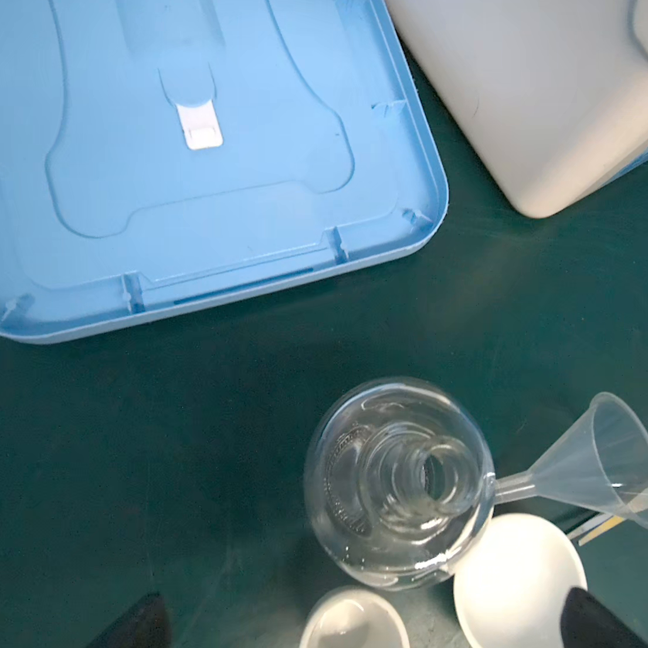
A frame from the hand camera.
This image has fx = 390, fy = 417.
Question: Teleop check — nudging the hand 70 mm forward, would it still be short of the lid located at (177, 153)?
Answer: Yes

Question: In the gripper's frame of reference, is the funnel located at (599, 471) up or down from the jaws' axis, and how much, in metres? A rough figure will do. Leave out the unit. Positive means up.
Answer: -0.03

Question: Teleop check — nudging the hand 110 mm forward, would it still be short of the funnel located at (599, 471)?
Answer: No

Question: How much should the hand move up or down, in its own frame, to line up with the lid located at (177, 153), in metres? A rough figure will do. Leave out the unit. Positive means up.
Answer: 0.09

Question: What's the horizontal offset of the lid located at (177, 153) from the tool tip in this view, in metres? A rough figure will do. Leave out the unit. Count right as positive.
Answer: -0.09

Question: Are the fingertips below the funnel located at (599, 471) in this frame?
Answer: Yes

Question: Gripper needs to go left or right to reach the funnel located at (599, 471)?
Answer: right

